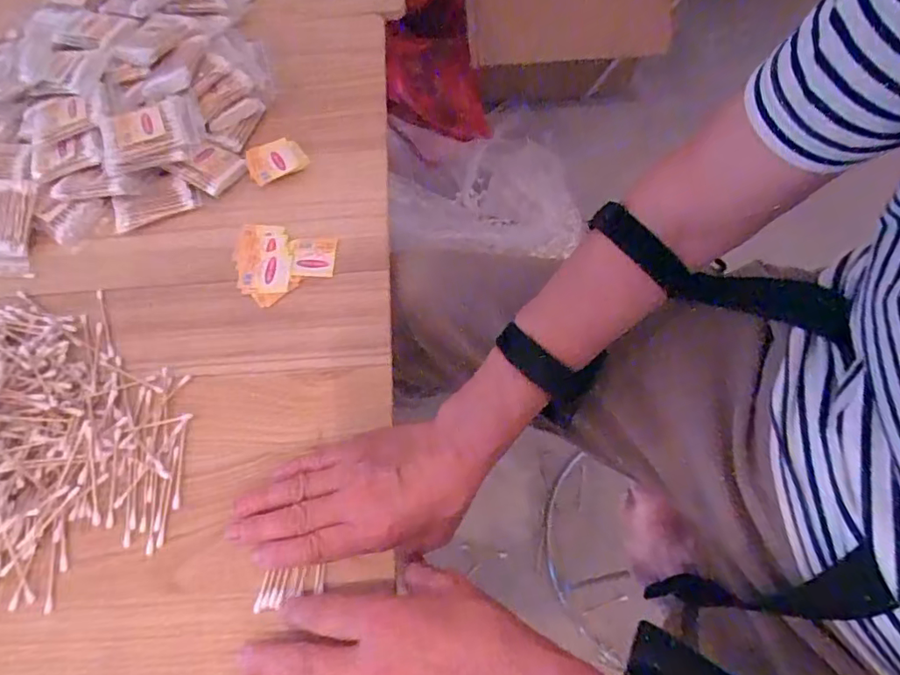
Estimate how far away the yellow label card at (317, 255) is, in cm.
52.1
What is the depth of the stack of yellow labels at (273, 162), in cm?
57.4
